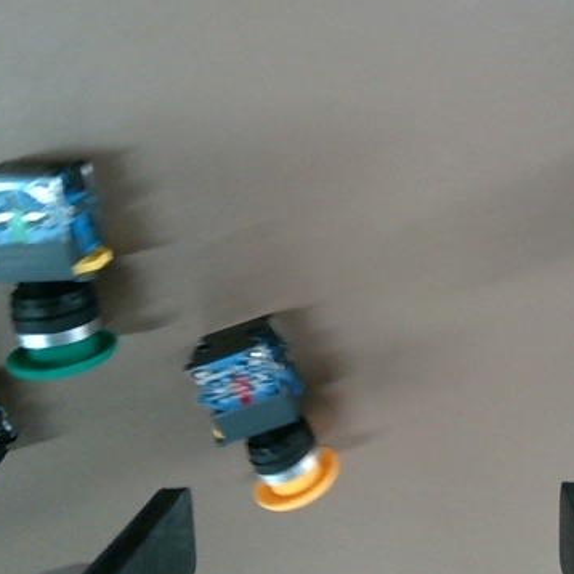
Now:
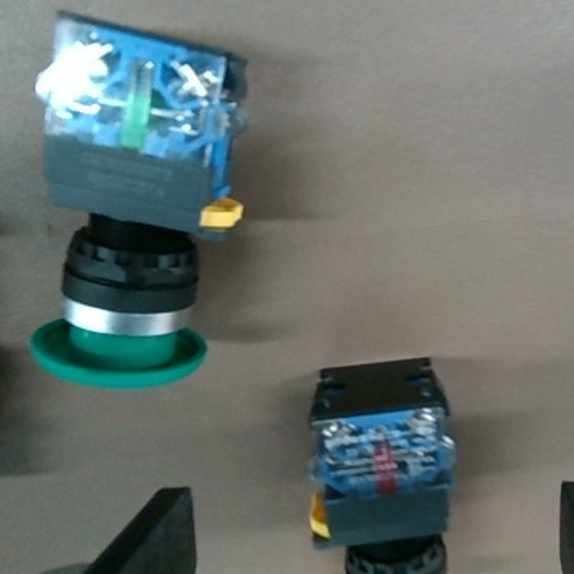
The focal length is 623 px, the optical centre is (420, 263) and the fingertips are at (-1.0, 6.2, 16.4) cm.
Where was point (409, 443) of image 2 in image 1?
[250, 371]
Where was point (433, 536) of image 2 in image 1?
[292, 424]
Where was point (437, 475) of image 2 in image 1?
[276, 388]
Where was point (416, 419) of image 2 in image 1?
[249, 356]
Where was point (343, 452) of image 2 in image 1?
[211, 385]
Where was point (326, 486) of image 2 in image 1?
[209, 408]
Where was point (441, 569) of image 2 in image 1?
[307, 444]
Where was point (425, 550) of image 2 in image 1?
[288, 434]
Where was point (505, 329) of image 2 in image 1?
[313, 285]
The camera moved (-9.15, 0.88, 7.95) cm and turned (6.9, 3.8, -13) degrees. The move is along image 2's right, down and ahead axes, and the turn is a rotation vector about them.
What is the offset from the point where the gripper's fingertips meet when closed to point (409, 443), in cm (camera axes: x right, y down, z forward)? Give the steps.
Match in image 1: (250, 371)
Lens distortion: small
Without the rotation = (250, 371) rotated by (-6.9, -3.8, 13) degrees = (170, 405)
Parallax in x = 170 - 409 = -239 px
Pixels from centre = 170 - 420 = -250 px
Depth = (focal length * move right - pixels from centre * move ahead) / parallax = (623 * (-9.15) - (-250) * 7.95) / (-239) = (-5700.45 - (-1987.5)) / (-239) = -3712.95 / (-239) = 15.5 cm
Right of the camera = (x - centre x) * depth / focal length = (409 - 420) * 15.5 / 623 = -0.3 cm
Down from the camera = (y - centre y) * depth / focal length = (443 - 263) * 15.5 / 623 = 4.5 cm
Offset = (right, down, depth) - fingertips = (-0.3, 4.5, 15.5) - (-1.0, 6.2, 16.4) = (0.7, -1.7, -0.9) cm
Would closing now pinch that exact spot? maybe
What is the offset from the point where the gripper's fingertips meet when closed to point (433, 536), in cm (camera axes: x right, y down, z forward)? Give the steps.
Match in image 1: (292, 424)
Lens distortion: small
Without the rotation = (292, 424) rotated by (-6.9, -3.8, 13) degrees = (199, 470)
Parallax in x = 199 - 433 = -234 px
Pixels from centre = 199 - 420 = -221 px
Depth = (focal length * move right - pixels from centre * move ahead) / parallax = (623 * (-9.15) - (-221) * 7.95) / (-234) = (-5700.45 - (-1756.95)) / (-234) = -3943.5 / (-234) = 16.9 cm
Right of the camera = (x - centre x) * depth / focal length = (433 - 420) * 16.9 / 623 = 0.4 cm
Down from the camera = (y - centre y) * depth / focal length = (536 - 263) * 16.9 / 623 = 7.4 cm
Offset = (right, down, depth) - fingertips = (0.4, 7.4, 16.9) - (-1.0, 6.2, 16.4) = (1.4, 1.2, 0.5) cm
Would closing now pinch that exact spot? maybe
